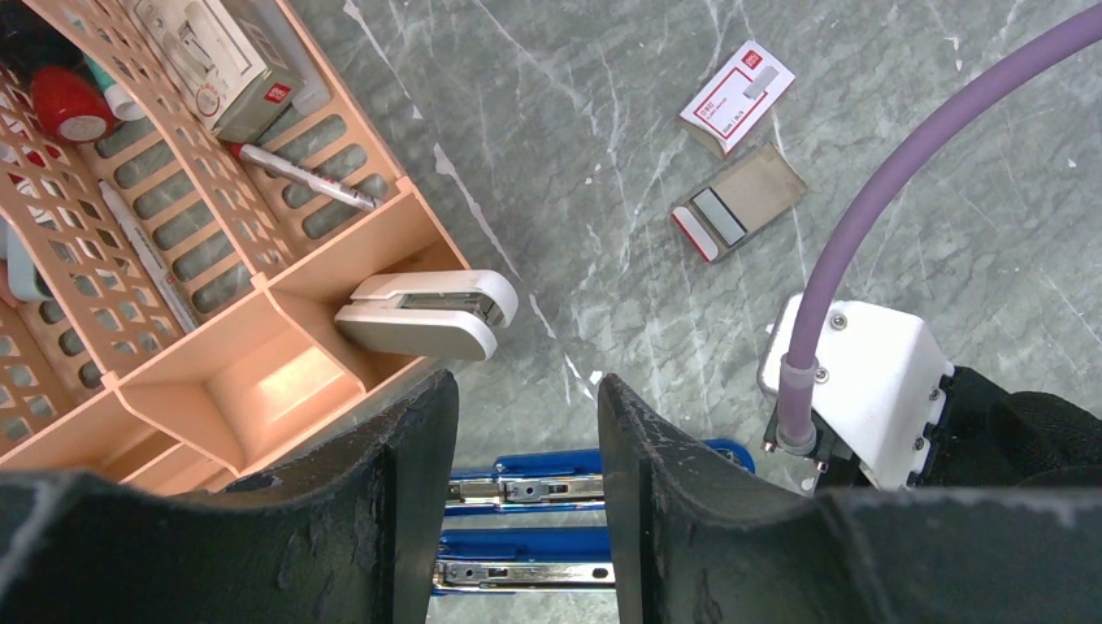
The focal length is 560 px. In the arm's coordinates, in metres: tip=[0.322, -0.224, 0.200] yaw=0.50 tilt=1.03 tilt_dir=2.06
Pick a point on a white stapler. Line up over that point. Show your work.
White stapler: pixel (430, 312)
Where the gripper would land: (534, 388)
Error right in the image ≈ -0.049 m
Error up in the image ≈ 0.035 m
Image right, in the arm's axes = (cos(yaw), sin(yaw)) = (cos(0.50), sin(0.50)) = (0.878, 0.479)
Image up, in the arm's axes = (-sin(yaw), cos(yaw)) = (-0.479, 0.878)
Move = error right · image right + error up · image up = -0.049 · (0.878, 0.479) + 0.035 · (-0.479, 0.878) = (-0.060, 0.007) m
New position = tip + move = (0.322, -0.224) + (-0.060, 0.007) = (0.262, -0.217) m
Distance to move = √((-0.060)² + 0.007²) = 0.060 m
Lined up before the move (within 0.02 m)? 0.060 ≥ 0.02, so no
